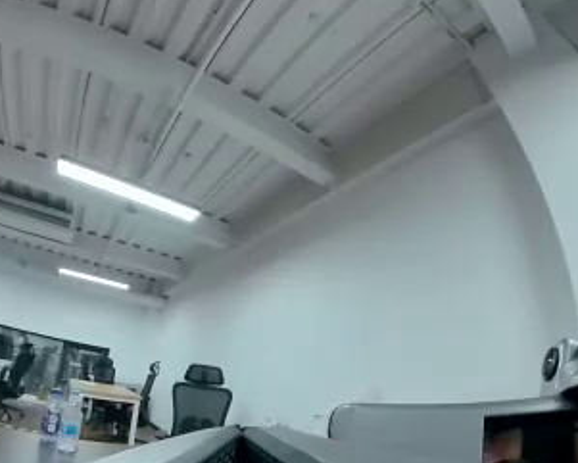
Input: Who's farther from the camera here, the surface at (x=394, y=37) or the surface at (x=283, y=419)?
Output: That would be the surface at (x=283, y=419).
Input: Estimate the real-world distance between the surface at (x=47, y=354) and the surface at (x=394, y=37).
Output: Around 6.03 meters, point to point.
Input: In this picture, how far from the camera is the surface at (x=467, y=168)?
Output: 1.75 meters from the camera.
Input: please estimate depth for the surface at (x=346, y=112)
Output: I'd estimate 2.24 meters.
